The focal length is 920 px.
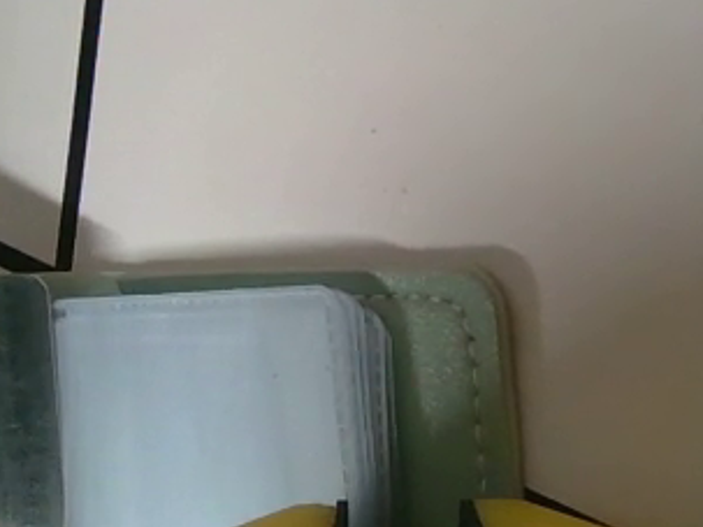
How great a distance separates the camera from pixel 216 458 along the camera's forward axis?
0.111 m

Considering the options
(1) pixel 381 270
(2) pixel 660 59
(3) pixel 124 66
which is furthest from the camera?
(3) pixel 124 66

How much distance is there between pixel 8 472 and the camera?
0.128m

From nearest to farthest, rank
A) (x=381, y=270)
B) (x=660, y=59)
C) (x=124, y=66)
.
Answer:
1. (x=660, y=59)
2. (x=381, y=270)
3. (x=124, y=66)

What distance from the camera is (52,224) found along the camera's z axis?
13.8 cm

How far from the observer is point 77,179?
5.27 inches

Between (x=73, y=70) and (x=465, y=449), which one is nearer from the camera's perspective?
(x=465, y=449)

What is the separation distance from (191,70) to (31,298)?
37 mm

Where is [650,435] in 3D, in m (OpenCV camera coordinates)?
(0.028, 0.016, 0.085)

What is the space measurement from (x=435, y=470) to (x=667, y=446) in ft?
0.079

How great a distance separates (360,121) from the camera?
0.335ft

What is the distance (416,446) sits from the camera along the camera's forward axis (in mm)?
98

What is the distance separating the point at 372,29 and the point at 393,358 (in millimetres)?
36

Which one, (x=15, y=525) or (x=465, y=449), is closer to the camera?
(x=465, y=449)

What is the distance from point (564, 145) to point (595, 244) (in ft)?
0.033

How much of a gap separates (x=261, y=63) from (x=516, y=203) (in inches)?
1.49

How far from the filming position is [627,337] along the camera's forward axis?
0.281ft

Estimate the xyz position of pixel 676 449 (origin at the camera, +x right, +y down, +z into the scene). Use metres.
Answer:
(0.030, 0.017, 0.084)

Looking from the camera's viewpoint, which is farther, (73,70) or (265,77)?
(73,70)

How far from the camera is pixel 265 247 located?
11.3 centimetres

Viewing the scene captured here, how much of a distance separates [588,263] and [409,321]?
2.0cm

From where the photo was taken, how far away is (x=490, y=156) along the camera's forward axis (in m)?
0.092

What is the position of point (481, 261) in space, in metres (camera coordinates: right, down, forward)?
(0.013, 0.000, 0.094)
